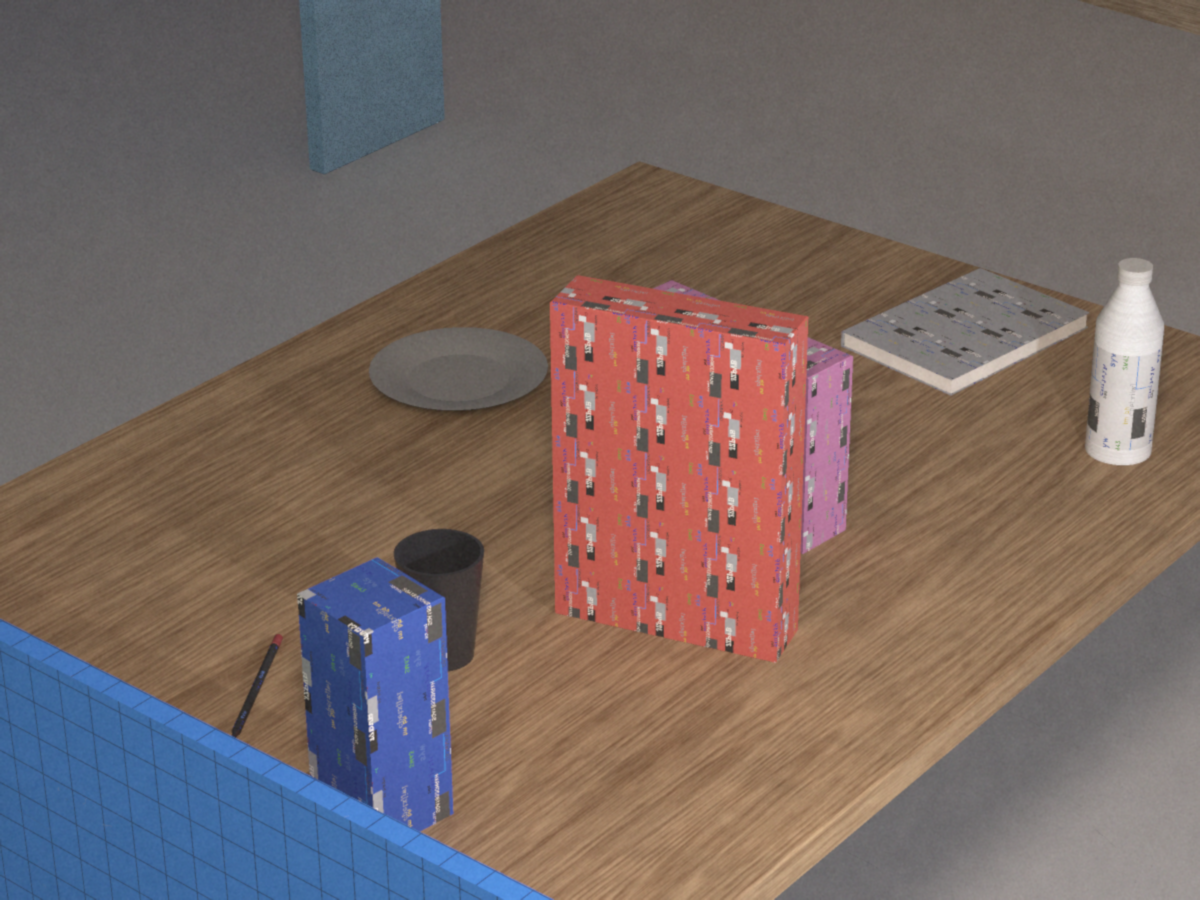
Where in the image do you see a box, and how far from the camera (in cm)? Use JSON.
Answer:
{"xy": [378, 691], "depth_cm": 196.3}

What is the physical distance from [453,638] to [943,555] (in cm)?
44.7

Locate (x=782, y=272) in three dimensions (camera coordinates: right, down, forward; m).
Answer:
(0.188, -0.183, 2.873)

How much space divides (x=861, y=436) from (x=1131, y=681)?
100.1 centimetres

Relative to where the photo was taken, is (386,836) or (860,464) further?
(860,464)

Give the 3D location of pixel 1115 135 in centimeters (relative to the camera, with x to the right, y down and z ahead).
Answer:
(91.0, -55.5, 492.5)

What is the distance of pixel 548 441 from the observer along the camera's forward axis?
2.564 meters

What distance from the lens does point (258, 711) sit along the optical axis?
2.187 metres

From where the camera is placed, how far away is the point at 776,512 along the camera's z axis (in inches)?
85.59

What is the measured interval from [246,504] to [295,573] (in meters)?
0.128

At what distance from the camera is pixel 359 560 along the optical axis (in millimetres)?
2384

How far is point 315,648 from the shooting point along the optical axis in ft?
6.524

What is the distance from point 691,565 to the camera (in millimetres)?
2230

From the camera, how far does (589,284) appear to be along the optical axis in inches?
86.37

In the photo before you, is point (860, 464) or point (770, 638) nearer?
point (770, 638)

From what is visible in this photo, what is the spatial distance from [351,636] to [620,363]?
35.2 cm

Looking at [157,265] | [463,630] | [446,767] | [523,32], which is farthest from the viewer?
[523,32]

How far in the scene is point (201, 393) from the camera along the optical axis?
2650 millimetres
